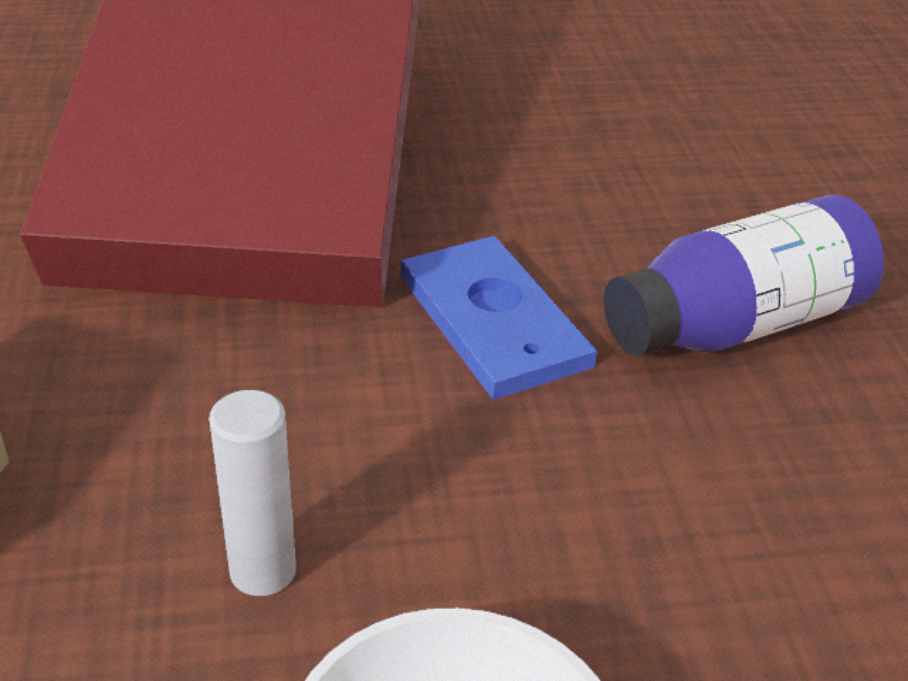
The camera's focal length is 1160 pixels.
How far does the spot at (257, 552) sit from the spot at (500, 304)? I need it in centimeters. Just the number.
16.3
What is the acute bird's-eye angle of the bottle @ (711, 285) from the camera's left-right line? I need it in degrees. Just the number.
27
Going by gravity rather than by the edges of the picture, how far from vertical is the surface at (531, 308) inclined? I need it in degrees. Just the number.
90
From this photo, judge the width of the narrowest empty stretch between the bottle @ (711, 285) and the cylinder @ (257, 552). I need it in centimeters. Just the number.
14.6
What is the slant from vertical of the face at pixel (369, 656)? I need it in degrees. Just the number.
20
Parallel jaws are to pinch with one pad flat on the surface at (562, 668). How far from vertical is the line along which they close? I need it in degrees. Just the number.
75
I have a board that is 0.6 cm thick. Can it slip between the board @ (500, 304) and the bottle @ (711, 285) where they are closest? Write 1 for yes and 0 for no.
1
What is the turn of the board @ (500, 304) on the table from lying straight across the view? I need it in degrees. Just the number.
63
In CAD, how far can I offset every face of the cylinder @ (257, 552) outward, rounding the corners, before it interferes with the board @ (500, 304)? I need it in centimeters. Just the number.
9.9
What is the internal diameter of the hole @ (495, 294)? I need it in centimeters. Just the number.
2.2
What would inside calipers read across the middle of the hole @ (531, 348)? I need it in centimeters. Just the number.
0.6
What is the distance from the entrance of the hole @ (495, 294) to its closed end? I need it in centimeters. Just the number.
0.6
